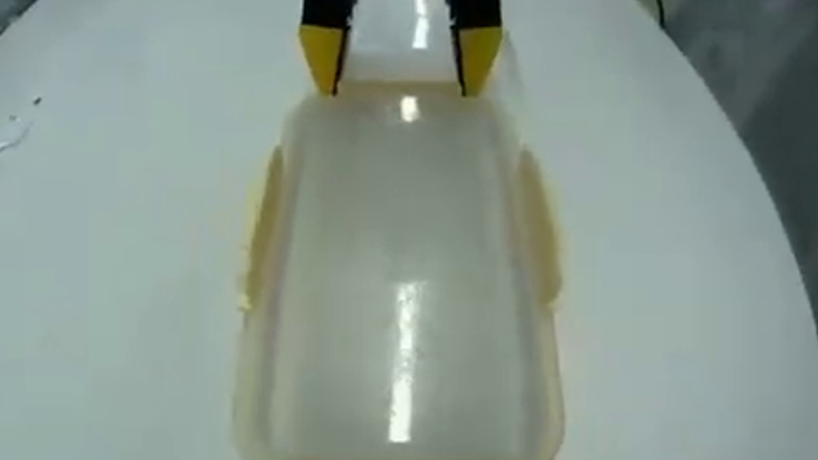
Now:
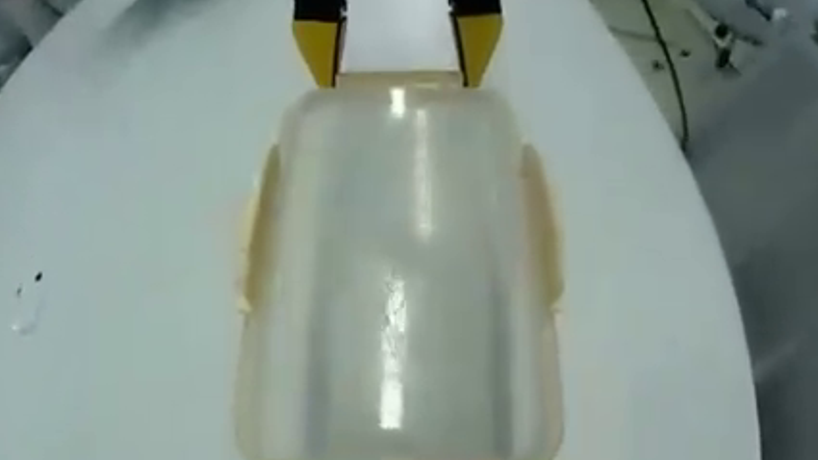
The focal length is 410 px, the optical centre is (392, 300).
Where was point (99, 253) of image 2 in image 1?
[105, 69]
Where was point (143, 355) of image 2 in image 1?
[128, 119]
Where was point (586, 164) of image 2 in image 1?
[571, 13]
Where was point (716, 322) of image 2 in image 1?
[714, 130]
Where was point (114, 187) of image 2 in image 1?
[131, 31]
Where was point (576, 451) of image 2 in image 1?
[594, 183]
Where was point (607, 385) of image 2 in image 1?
[614, 138]
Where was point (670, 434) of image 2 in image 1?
[693, 197]
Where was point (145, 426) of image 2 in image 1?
[108, 174]
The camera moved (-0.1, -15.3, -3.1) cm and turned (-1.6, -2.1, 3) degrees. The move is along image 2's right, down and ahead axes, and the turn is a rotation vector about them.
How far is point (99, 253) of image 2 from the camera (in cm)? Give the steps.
Same point in image 1: (105, 69)
Lens distortion: too large to triangulate
Estimated depth ≈ 27.8 cm
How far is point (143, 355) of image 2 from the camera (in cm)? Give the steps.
Same point in image 1: (128, 119)
Lens distortion: too large to triangulate
Estimated depth ≈ 24.2 cm
